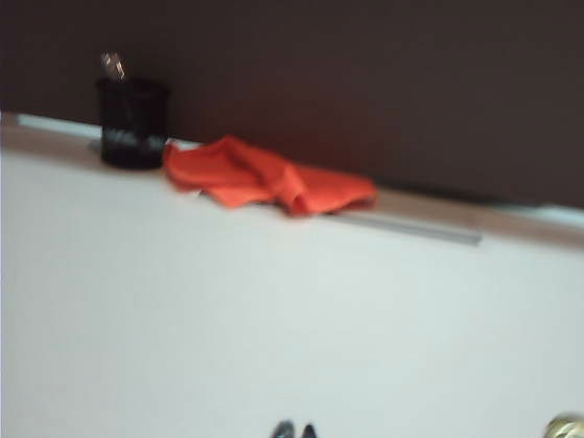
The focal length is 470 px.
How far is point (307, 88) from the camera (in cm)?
64.3
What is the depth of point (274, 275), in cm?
46.5
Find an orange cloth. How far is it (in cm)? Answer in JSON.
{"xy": [237, 173], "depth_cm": 65.2}
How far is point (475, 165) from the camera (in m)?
0.699
